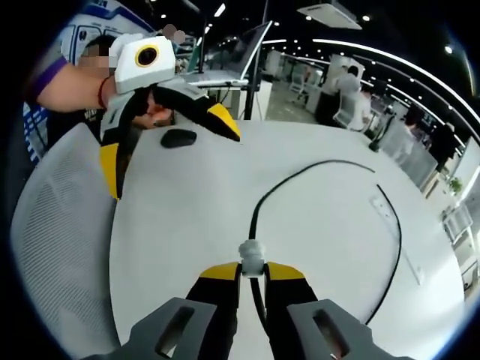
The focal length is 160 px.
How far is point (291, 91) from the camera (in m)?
3.878
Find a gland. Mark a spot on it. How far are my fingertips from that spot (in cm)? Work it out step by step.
Where the fingertips would meet: at (251, 259), depth ≈ 12.5 cm
Gland: at (253, 256), depth ≈ 10.9 cm
Ahead = object depth − fingertip depth = 10.9 − 12.5 = -1.6 cm
Right of the fingertips ≈ 0.0 cm
Down from the fingertips ≈ -1.1 cm
Total distance = √(ahead² + right² + down²) = √((-1.6)² + 0.0² + (-1.1)²) = 1.9 cm
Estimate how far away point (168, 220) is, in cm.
22.5
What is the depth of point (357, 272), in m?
0.194
